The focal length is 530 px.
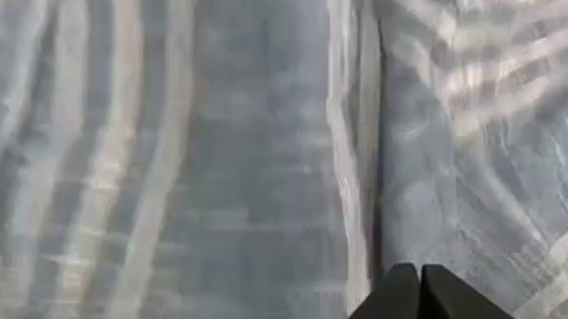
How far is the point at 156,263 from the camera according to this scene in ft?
0.537

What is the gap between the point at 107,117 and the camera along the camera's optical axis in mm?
165

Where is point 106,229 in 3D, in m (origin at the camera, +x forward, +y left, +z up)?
(0.159, 0.050, -0.020)

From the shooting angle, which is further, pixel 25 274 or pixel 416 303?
pixel 25 274

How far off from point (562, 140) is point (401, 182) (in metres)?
0.085

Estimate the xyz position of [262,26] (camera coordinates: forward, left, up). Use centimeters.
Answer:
(17.1, 0.6, 4.1)

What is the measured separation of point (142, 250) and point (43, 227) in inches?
1.04

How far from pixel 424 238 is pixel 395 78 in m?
0.058

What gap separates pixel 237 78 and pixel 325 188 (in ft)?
0.144

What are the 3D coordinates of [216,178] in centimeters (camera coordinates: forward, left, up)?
(16.8, 2.0, -0.6)

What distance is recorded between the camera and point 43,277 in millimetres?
154

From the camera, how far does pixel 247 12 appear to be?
0.173 m

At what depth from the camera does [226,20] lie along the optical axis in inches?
6.79

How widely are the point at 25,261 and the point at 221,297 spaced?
5.3 centimetres

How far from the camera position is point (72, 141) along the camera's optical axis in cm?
16.1

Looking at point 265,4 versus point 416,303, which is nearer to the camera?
point 416,303

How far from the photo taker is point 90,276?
0.156m

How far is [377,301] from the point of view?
83mm

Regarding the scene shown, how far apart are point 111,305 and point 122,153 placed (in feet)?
0.145

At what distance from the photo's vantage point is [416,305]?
8.1 cm
